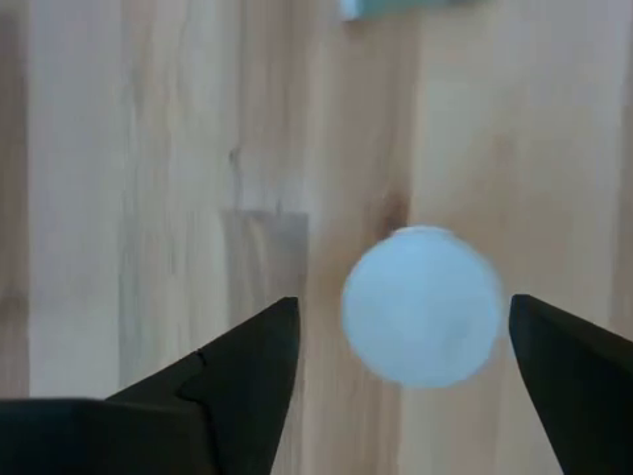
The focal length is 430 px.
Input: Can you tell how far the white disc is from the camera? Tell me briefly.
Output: That's 12.0 cm.
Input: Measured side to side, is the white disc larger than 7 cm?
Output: No
